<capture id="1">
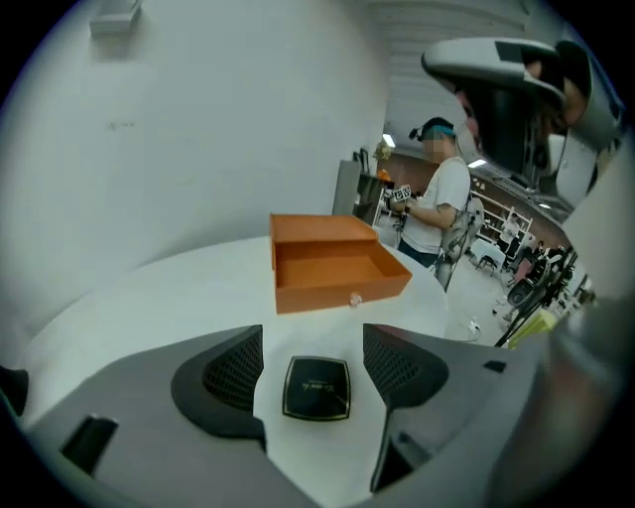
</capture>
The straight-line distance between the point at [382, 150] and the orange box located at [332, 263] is 119.6 cm.
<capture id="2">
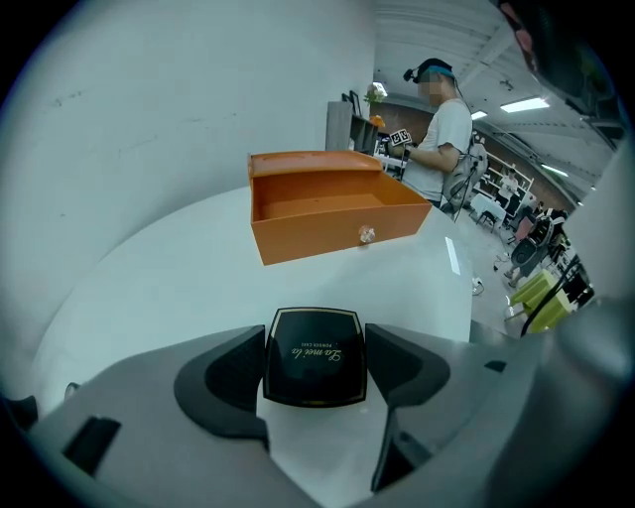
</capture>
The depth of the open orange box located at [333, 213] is 13.6 cm.
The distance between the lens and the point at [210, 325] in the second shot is 10.6 cm.
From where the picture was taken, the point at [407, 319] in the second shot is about 12.0 cm away.
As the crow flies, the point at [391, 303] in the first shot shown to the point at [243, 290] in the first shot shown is 26.3 cm.
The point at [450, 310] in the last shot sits 12.4 cm from the camera.
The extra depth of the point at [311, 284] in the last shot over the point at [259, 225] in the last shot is 2.4 cm.
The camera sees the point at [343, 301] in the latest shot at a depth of 13.2 cm.
